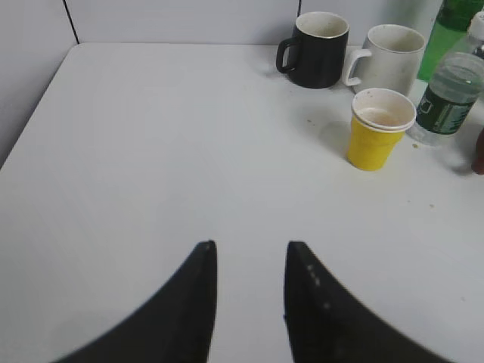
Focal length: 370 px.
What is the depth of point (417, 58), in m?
0.52
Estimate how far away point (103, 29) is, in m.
0.65
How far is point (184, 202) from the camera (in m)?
0.43
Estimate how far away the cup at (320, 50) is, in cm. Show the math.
Physical size ~ 9.8 cm
Edge pixels: (280, 43), (344, 54)
Apparent size = sqrt((344 - 280)**2 + (54 - 43)**2) = 65 px
Depth = focal length * physical size / apparent size = 370 * 9.8 / 65 = 55.8 cm
